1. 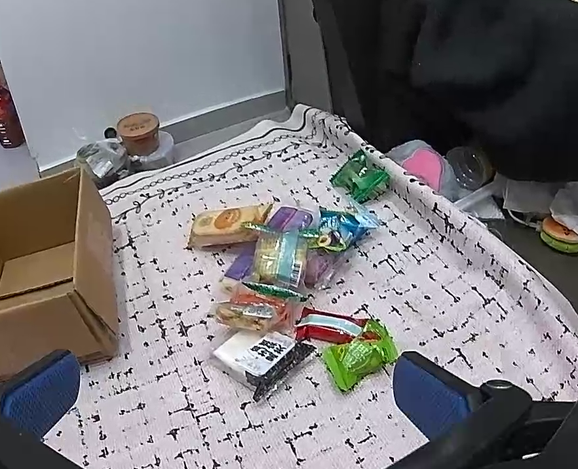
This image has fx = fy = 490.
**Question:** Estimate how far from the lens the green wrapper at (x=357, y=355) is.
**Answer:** 0.381 meters or so.

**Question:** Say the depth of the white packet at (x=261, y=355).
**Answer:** Roughly 0.390 meters from the viewpoint.

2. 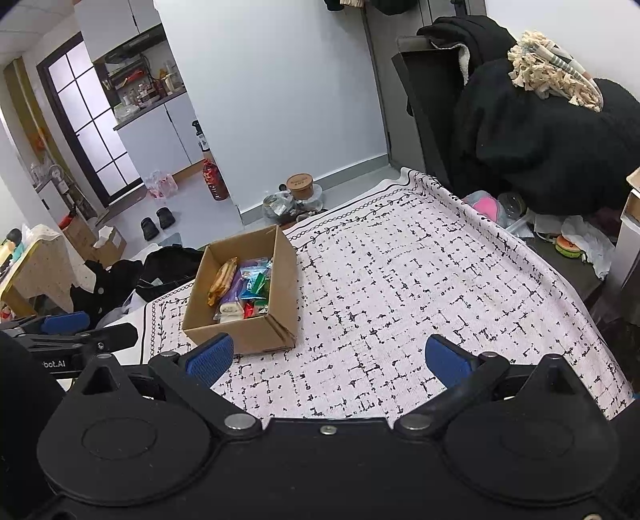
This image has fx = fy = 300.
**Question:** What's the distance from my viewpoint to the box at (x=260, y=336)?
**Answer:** Close to 0.419 meters.

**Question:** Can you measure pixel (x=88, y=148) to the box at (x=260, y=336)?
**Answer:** Somewhere around 3.263 meters.

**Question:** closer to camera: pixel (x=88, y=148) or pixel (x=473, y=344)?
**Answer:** Pixel (x=473, y=344) is in front.

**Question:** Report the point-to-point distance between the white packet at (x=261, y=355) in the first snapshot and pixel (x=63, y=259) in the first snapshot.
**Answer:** Close to 0.289 meters.

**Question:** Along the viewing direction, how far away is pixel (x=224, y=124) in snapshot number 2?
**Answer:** Pixel (x=224, y=124) in snapshot number 2 sits about 1.281 meters away.

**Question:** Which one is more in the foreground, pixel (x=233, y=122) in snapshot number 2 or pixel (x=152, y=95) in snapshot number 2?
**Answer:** It's pixel (x=233, y=122) in snapshot number 2.

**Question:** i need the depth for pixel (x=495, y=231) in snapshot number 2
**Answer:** 0.436 meters.

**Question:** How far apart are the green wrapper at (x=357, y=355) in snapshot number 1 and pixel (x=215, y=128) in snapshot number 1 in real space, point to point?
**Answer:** 1.432 meters or so.

